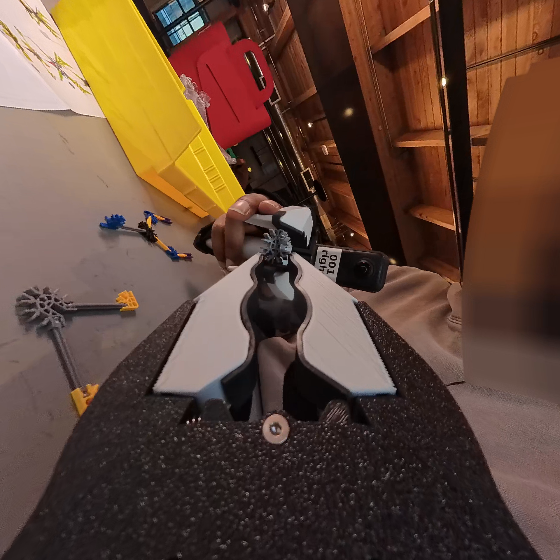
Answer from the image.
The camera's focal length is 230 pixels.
nearer item, the bench @ (x=60, y=187) vs the grey snowflake connector @ (x=276, y=246): The grey snowflake connector
the spot at (x=421, y=190)/the spot at (x=161, y=179) farther from lens: The spot at (x=421, y=190)
the spot at (x=374, y=59) depth (from camera): 124.1 inches
measured depth of the spot at (x=237, y=319): 3.4 inches
depth order the spot at (x=30, y=471) vs the spot at (x=431, y=7) - farther: The spot at (x=431, y=7)
distance from the bench @ (x=60, y=187) to the spot at (x=161, y=179): 6.5 inches
